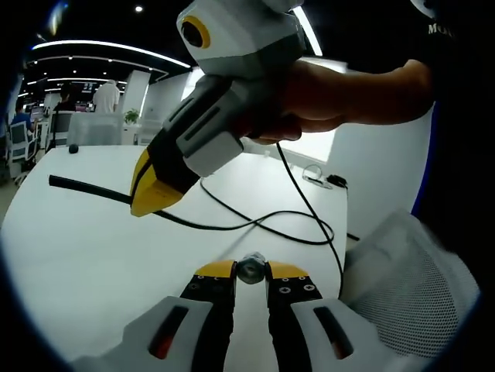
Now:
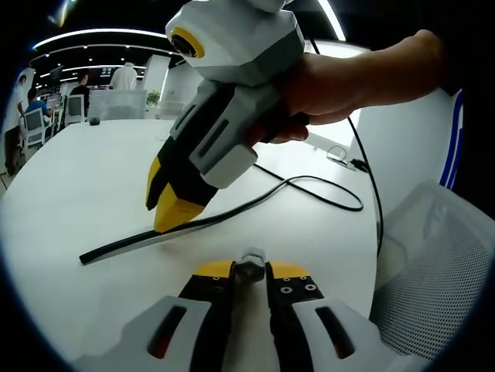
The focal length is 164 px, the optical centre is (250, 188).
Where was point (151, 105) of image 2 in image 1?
[130, 123]
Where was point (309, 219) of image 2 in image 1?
hidden
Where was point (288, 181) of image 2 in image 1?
[256, 222]
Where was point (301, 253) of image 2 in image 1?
[262, 302]
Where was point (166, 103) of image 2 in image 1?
[145, 121]
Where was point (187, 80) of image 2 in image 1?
[166, 97]
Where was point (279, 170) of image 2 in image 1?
[250, 207]
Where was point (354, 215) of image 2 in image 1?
[323, 250]
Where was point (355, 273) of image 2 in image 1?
hidden
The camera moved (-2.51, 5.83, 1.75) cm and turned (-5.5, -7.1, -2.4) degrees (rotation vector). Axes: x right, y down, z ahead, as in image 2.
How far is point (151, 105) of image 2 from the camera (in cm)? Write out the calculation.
In image 1: (130, 123)
Lens distortion: too large to triangulate
Depth by eye ≈ 287.5 cm
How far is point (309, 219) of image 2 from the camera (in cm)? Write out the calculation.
In image 1: hidden, so can't triangulate
Depth by eye ≈ 24.3 cm
